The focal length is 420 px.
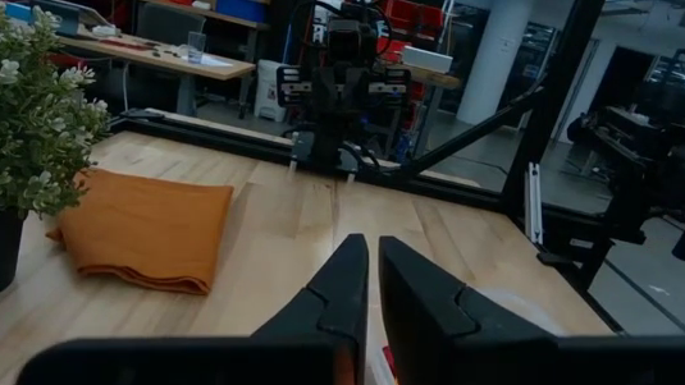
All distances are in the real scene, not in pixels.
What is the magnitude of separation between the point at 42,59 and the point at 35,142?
0.193 ft

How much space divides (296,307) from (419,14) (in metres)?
4.945

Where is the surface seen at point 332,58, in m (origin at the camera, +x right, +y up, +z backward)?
(-0.014, 0.185, -0.569)

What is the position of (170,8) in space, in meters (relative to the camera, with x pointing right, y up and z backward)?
(-1.228, 1.318, -2.912)

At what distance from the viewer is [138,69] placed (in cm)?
247.8

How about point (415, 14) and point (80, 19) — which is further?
point (415, 14)

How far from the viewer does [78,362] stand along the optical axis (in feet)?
0.113

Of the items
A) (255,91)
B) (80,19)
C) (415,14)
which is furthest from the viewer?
(255,91)

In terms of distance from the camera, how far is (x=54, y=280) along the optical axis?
0.344 m

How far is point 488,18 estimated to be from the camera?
502.6cm

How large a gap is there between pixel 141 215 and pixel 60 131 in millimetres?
209

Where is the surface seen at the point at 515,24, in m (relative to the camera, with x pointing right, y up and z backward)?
(2.081, 2.022, -4.982)

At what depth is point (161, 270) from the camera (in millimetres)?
372

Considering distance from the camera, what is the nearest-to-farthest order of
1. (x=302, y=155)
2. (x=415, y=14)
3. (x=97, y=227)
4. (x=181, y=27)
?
(x=97, y=227) < (x=302, y=155) < (x=181, y=27) < (x=415, y=14)

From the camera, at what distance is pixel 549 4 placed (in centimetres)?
489.6

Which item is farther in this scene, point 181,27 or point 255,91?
point 255,91

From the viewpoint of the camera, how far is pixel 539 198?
0.723m

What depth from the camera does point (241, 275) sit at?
1.352 feet

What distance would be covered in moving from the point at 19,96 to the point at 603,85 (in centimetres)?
579.4

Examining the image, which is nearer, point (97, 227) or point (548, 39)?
point (97, 227)

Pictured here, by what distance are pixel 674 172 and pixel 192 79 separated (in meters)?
2.293

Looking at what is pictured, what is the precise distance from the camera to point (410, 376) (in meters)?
0.080

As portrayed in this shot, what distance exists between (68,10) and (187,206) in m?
2.182
